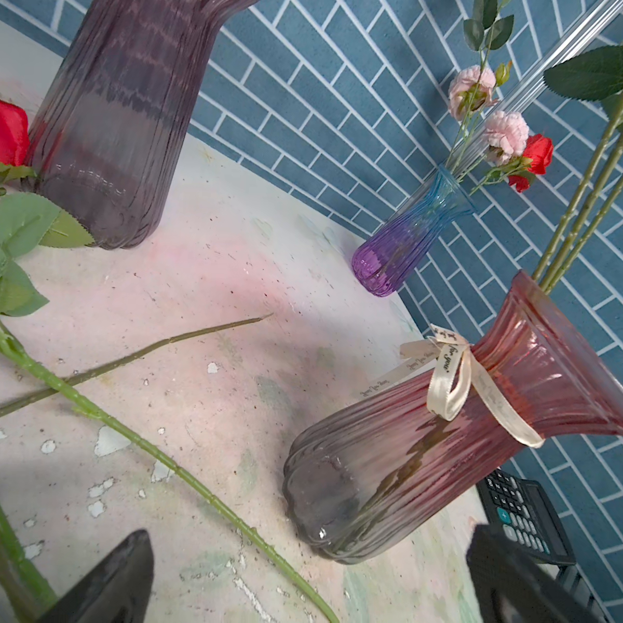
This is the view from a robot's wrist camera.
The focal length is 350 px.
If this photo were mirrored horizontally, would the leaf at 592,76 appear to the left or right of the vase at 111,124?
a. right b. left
b
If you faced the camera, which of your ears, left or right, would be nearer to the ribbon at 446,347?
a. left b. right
a
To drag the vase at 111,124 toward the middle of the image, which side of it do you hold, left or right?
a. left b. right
b
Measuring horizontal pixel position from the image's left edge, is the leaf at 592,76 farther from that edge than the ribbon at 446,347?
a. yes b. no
a
